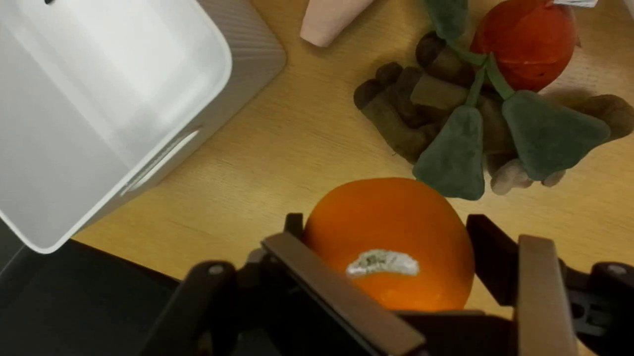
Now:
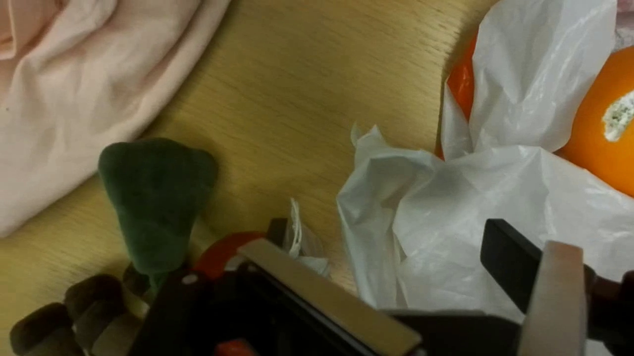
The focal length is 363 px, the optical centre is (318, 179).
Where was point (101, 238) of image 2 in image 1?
[388, 39]
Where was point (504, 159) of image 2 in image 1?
out of view
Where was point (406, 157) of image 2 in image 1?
out of view
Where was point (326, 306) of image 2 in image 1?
on the gripper
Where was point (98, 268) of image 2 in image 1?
[386, 62]
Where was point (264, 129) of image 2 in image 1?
out of view
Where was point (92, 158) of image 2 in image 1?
out of view
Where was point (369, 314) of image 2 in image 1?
on the gripper
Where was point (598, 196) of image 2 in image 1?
out of view
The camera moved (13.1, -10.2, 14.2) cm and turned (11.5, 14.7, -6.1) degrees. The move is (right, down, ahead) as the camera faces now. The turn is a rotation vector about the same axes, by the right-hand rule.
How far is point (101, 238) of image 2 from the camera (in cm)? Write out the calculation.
Match in image 1: (388, 39)
Lens distortion: small
Corrected for the turn = (388, 39) rotated by (-11.5, -14.7, 6.1) degrees = (302, 122)
Shift in x = 302 - 101 = 201 px
Pixels from centre = 302 - 318 = -16 px
Depth = (focal length * move right - pixels from centre * move ahead) / shift = (363 * 13.1 - (-16) * 14.2) / 201 = (4755.3 - (-227.2)) / 201 = 4982.5 / 201 = 24.8 cm
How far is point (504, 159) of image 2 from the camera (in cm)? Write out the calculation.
Match in image 1: out of view, so can't triangulate
Depth by eye ≈ 17.7 cm
